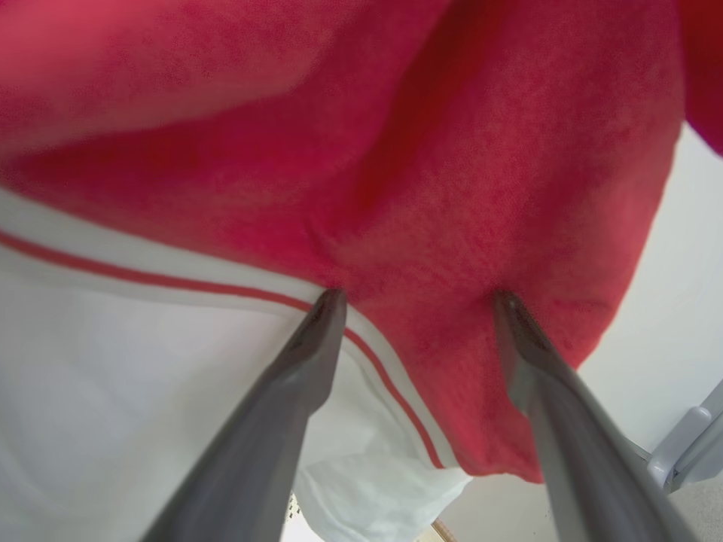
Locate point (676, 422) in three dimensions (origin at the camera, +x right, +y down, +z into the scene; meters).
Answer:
(0.626, 0.305, 0.655)

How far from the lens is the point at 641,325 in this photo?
67.4cm

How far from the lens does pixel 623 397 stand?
0.719 m

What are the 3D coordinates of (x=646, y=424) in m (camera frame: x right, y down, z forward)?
(0.592, 0.322, 0.697)

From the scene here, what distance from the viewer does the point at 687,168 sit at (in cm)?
57.8

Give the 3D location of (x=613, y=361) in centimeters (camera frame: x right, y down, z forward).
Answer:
(53.3, 19.4, 72.4)

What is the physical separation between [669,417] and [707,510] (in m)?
0.389

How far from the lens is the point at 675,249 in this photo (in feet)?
2.011

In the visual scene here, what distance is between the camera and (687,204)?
23.17 inches

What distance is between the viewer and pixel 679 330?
2.065ft

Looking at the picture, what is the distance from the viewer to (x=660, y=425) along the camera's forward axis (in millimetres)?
678

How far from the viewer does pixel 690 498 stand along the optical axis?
39.0 centimetres

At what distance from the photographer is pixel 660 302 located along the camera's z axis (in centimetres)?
64.4
